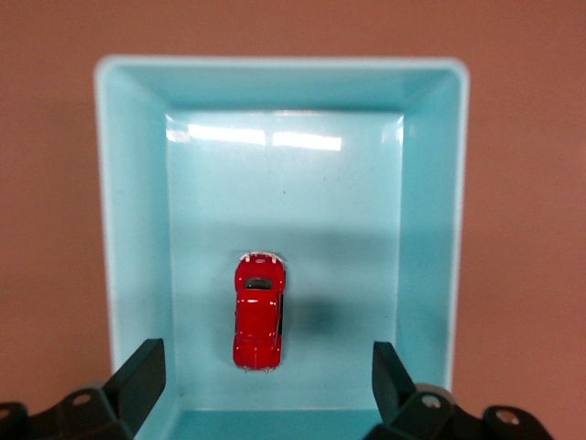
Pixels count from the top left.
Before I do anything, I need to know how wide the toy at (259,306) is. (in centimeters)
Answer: 4.2 cm.
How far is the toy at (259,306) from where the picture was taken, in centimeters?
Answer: 30.4 cm.
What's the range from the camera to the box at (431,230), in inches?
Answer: 10.7 in.
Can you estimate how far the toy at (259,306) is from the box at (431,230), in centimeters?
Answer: 15.4 cm.
